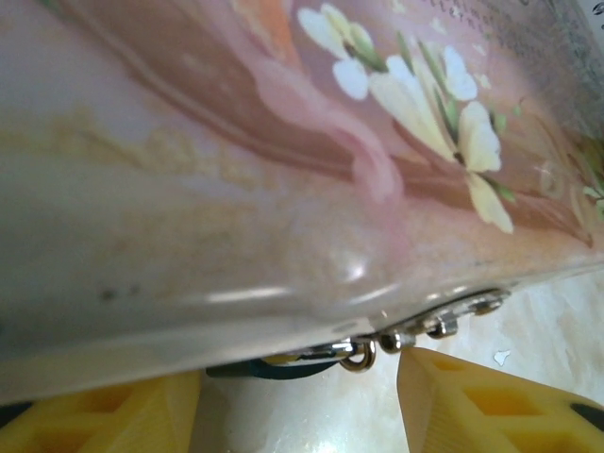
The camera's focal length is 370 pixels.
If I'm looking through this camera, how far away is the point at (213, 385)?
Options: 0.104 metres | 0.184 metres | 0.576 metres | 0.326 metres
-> 0.104 metres
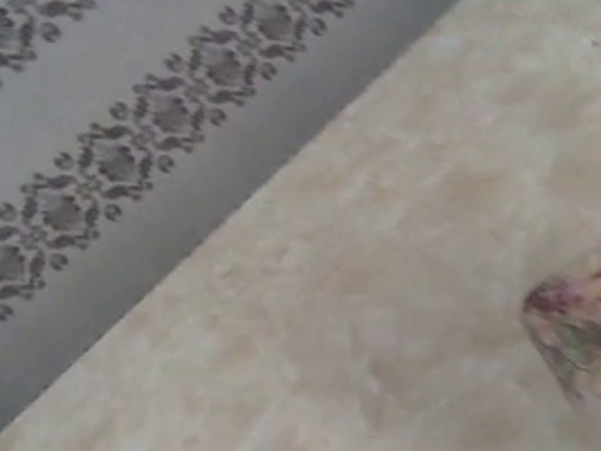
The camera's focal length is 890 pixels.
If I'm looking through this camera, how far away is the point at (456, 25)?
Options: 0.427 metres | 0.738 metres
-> 0.738 metres
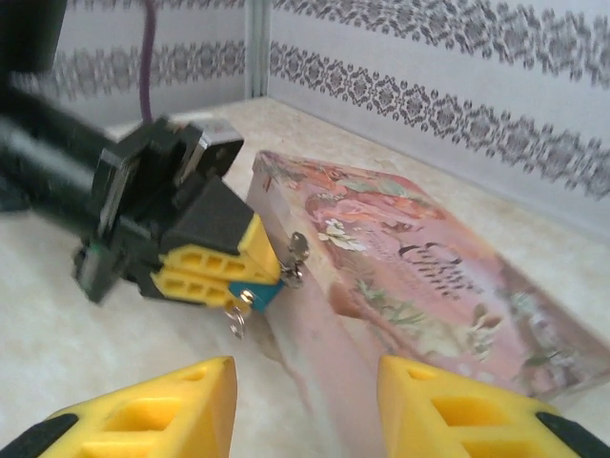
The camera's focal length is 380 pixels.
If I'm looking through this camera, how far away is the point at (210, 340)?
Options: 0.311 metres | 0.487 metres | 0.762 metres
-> 0.311 metres
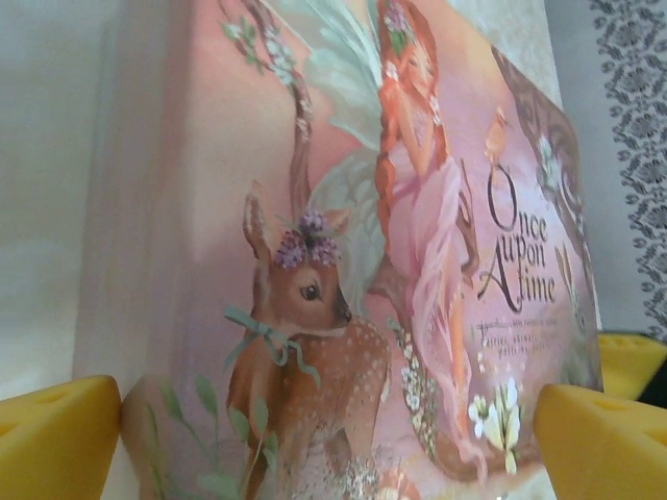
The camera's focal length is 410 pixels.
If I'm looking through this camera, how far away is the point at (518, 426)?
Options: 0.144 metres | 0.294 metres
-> 0.144 metres
